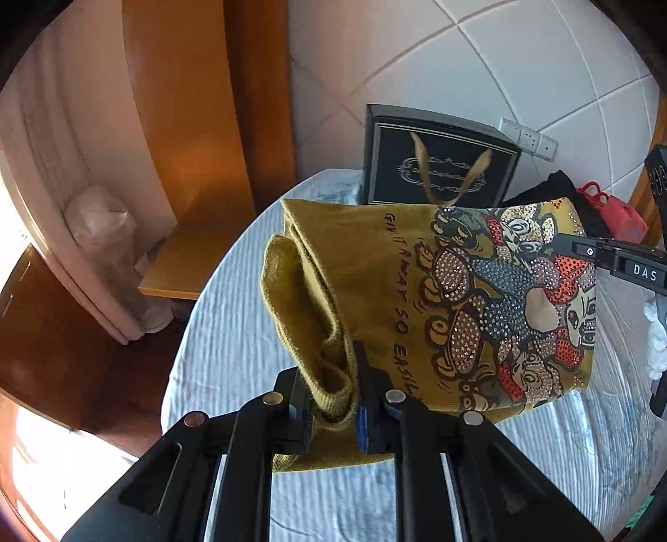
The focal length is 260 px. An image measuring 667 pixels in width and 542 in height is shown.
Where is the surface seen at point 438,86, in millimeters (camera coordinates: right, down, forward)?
(287, -527, 490)

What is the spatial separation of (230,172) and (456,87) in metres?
0.659

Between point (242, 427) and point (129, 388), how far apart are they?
1.454m

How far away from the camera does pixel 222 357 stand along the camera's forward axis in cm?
29.3

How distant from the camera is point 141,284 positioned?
1.997ft

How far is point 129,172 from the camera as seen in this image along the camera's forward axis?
0.648m

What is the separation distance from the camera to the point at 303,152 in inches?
26.93

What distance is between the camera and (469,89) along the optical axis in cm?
47.2

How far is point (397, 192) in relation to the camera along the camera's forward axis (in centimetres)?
41.8

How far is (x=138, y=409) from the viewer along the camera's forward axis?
89.1 cm

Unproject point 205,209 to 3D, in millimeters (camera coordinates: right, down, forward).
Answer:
(-376, -221, 674)

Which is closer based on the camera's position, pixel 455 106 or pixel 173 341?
pixel 455 106

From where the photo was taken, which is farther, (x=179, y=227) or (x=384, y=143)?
(x=179, y=227)

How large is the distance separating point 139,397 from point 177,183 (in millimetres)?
1069

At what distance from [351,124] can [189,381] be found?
2.300 ft

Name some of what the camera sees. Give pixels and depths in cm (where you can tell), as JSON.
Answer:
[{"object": "bed", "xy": [234, 342], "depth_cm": 30.6}, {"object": "mustard-yellow sweater", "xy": [375, 292]}]

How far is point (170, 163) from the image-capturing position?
543 mm

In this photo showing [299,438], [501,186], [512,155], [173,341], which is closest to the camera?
[299,438]
